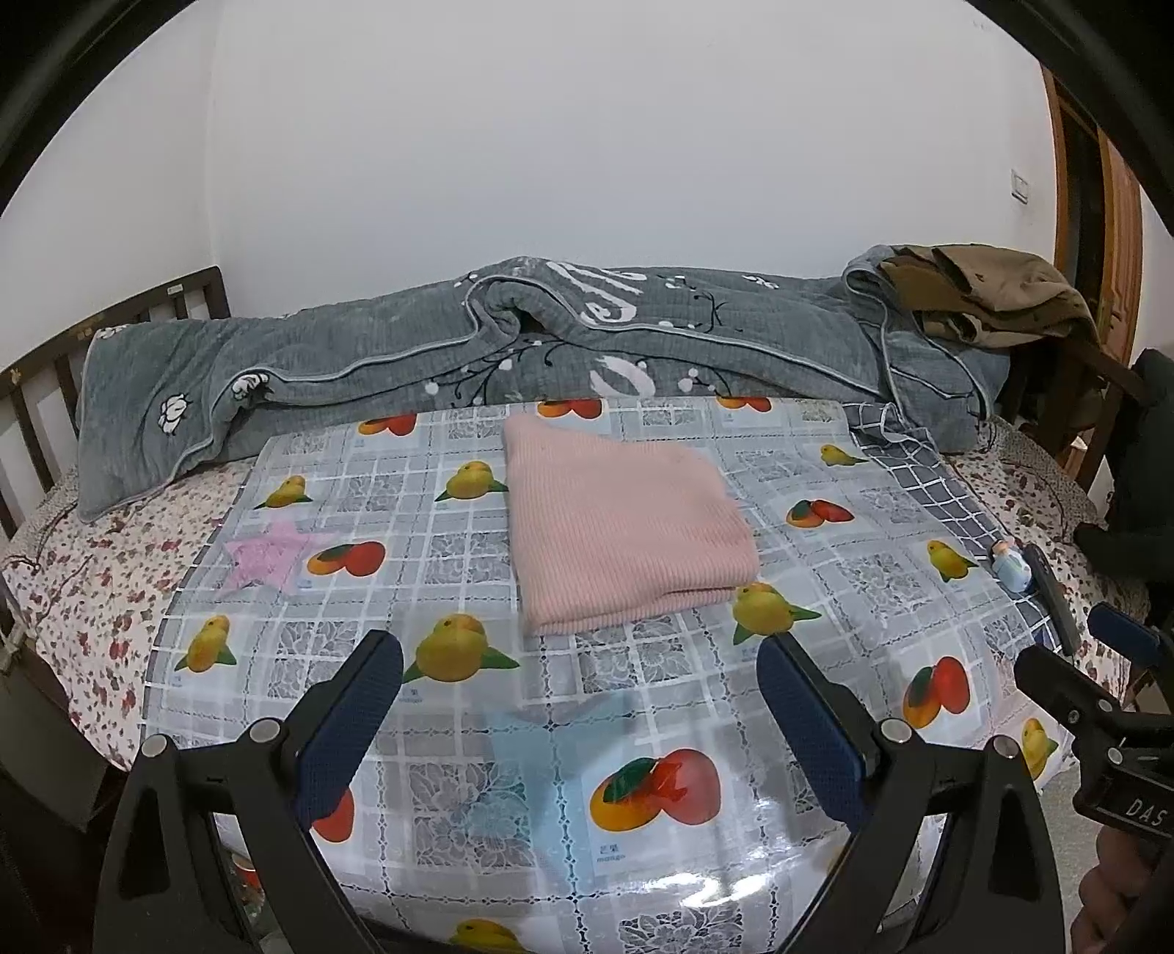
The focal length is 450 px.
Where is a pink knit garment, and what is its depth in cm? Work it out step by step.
Location: (621, 531)
Endpoints: (510, 525), (738, 512)
Size in the image = √((738 − 510)² + (525 − 512)²) = 228 px
True size ≈ 19.6 cm
Depth = focal length × true size / size in the image = 450 × 19.6 / 228 = 38.7 cm
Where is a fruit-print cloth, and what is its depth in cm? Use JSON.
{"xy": [467, 829], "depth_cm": 22.6}
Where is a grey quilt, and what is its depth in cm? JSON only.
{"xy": [295, 382], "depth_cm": 54.4}
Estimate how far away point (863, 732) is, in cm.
6.5
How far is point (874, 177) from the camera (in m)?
0.68
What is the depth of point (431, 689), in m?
0.29
